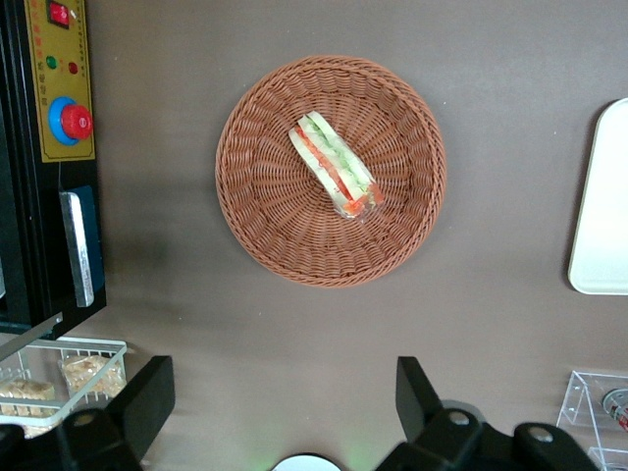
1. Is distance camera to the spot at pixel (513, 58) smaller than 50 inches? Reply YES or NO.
YES
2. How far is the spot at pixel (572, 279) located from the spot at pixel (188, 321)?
23.1 inches
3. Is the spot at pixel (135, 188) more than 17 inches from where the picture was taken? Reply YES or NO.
YES
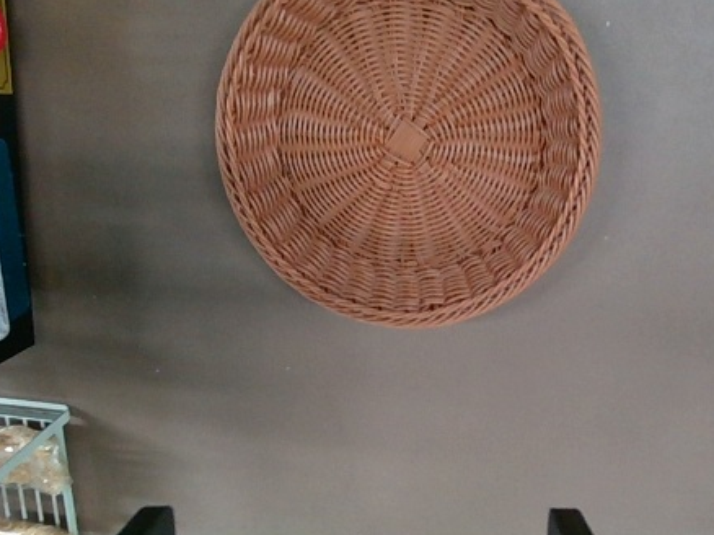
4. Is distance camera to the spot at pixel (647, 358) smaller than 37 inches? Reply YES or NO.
YES
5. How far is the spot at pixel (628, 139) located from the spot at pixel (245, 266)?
13.8 inches
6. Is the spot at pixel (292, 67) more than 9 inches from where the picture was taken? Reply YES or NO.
YES
